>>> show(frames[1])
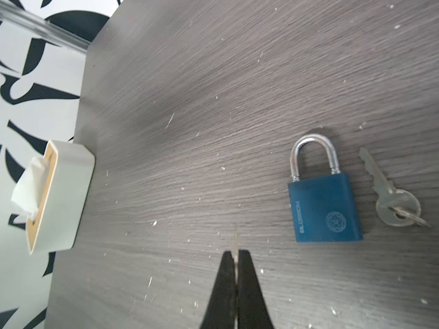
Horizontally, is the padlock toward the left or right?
right

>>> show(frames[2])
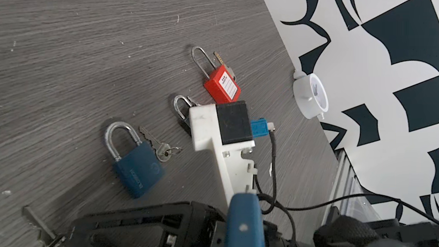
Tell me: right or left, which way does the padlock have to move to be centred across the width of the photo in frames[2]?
right

